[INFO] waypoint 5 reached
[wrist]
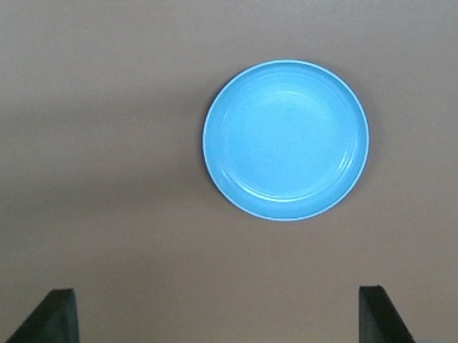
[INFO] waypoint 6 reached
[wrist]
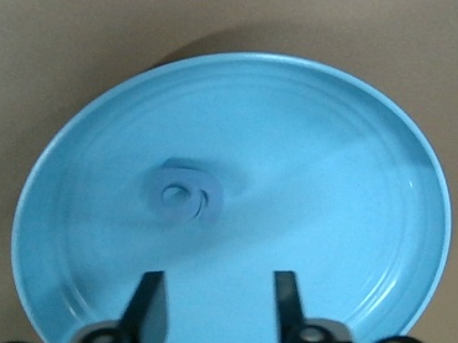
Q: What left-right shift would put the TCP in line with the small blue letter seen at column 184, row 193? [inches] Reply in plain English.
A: That's 0.8 inches to the left.
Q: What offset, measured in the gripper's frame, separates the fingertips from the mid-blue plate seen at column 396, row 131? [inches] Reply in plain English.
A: The move is 3.0 inches to the right, 1.9 inches up and 2.0 inches forward.
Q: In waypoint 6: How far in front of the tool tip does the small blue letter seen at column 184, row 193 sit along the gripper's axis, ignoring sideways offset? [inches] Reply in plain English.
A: It's 2.3 inches.
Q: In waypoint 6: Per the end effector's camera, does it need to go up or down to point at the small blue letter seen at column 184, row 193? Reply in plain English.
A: I'd say up.
